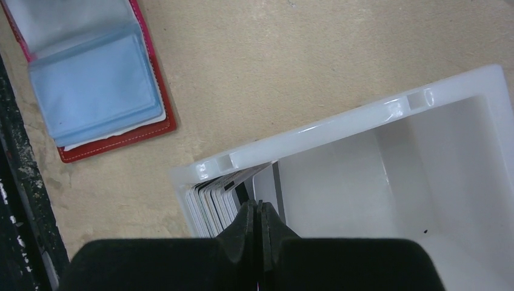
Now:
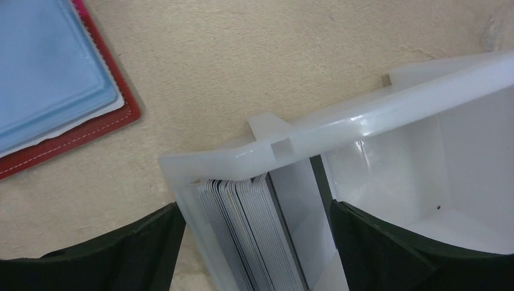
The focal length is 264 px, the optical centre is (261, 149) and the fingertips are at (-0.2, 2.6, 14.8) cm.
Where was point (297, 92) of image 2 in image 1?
[298, 125]
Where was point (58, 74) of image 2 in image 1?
[127, 92]
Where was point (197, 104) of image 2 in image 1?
[218, 125]
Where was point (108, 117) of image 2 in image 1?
[154, 126]
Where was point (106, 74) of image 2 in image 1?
[158, 96]
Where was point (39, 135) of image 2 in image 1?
[108, 132]
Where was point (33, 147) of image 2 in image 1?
[103, 140]
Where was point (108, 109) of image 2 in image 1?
[155, 120]
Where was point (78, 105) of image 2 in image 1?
[136, 115]
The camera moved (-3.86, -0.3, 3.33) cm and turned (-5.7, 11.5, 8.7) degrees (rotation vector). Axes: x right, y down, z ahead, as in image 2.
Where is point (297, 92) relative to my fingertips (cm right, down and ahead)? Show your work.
In image 1: (298, 125)
Lens distortion: small
With the camera's turn undone = (298, 125) rotated by (5.7, -11.5, -8.7) degrees = (239, 97)
Disparity in x = 239 - 297 = -58 px
Pixels from centre = 239 - 261 = -22 px
Depth = (focal length * move right - pixels from centre * move ahead) / disparity = (264 * (-3.86) - (-22) * 3.33) / (-58) = (-1019.04 - (-73.26)) / (-58) = -945.78 / (-58) = 16.3 cm
Right of the camera = (x - centre x) * depth / focal length = (297 - 261) * 16.3 / 264 = 2.2 cm
Down from the camera = (y - centre y) * depth / focal length = (92 - 149) * 16.3 / 264 = -3.5 cm
Offset = (right, down, depth) - fingertips = (2.2, -3.5, 16.3) - (-0.2, 2.6, 14.8) = (2.4, -6.1, 1.5) cm
Would the fingertips close on that exact spot? no
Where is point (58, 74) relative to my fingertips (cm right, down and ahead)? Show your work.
In image 1: (127, 92)
Lens distortion: small
With the camera's turn undone = (127, 92) rotated by (5.7, -11.5, -8.7) degrees = (36, 83)
Disparity in x = 36 - 58 = -22 px
Pixels from centre = 36 - 261 = -225 px
Depth = (focal length * move right - pixels from centre * move ahead) / disparity = (264 * (-3.86) - (-225) * 3.33) / (-22) = (-1019.04 - (-749.25)) / (-22) = -269.79 / (-22) = 12.3 cm
Right of the camera = (x - centre x) * depth / focal length = (58 - 261) * 12.3 / 264 = -9.5 cm
Down from the camera = (y - centre y) * depth / focal length = (74 - 149) * 12.3 / 264 = -3.5 cm
Offset = (right, down, depth) - fingertips = (-9.5, -3.5, 12.3) - (-0.2, 2.6, 14.8) = (-9.3, -6.1, -2.5) cm
Would the fingertips close on that exact spot? no
